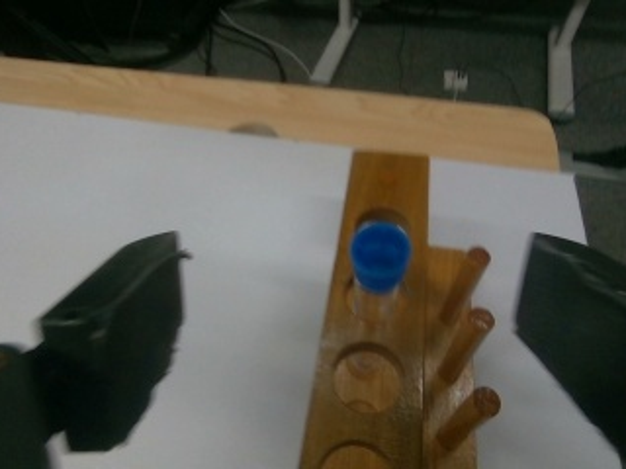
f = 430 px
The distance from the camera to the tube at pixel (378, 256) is 4.5 inches.
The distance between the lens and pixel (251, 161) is 12.6 inches.
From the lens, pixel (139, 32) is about 56.5 inches away.
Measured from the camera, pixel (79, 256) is 10.9 inches away.
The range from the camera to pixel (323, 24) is 65.9 inches.
